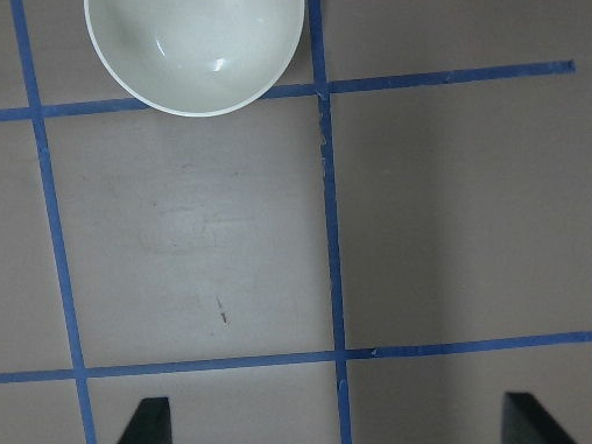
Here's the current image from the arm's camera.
Looking at this photo, would you say pixel <251, 67> is nearer to the camera than pixel <254, 378>? -> Yes.
Quick one: depth of pixel <450, 247> in millimeters? -> 472
What's the distance from my viewpoint to pixel <90, 190> in millimeters? -> 461
From this vantage point, how far off is pixel <520, 375> in millimeters? -> 498
What is the depth value of pixel <212, 171> in millimeters? -> 458
What's the depth of pixel <455, 324> in this frame in millimeters? -> 487
